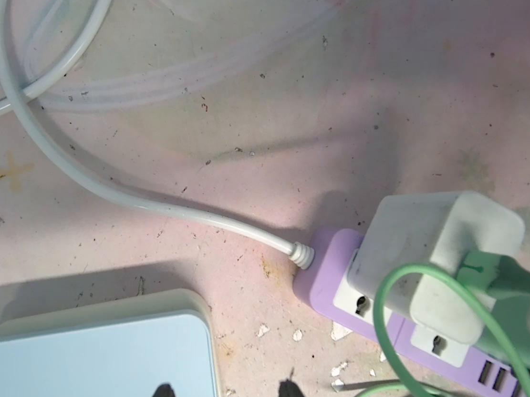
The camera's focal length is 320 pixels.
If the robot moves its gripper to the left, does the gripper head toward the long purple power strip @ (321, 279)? no
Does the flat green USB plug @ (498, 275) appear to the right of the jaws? yes
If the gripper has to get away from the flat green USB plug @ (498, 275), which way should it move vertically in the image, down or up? down
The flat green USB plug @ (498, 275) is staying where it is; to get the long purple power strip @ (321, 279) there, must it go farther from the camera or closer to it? closer
